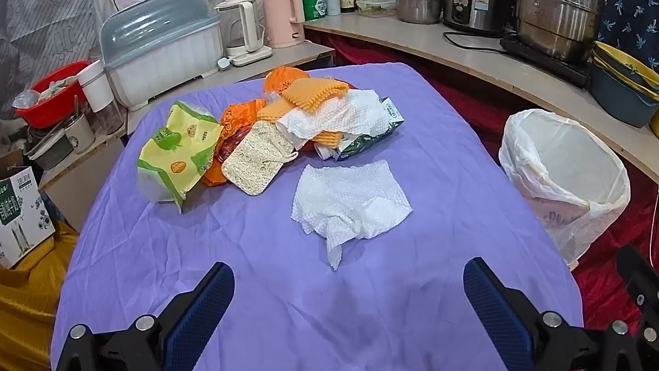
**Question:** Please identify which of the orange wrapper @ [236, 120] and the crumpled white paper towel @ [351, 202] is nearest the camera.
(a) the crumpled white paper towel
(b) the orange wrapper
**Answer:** a

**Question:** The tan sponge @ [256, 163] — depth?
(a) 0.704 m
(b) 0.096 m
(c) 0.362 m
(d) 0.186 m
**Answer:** c

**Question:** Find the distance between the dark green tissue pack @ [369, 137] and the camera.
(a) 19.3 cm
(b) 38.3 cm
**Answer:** b

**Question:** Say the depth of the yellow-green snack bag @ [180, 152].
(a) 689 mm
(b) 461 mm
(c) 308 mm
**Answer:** c

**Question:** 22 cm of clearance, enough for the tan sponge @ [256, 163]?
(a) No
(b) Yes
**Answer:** b

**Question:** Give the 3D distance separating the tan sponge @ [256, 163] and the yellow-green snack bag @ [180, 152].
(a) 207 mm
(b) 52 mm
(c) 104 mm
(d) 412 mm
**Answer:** c

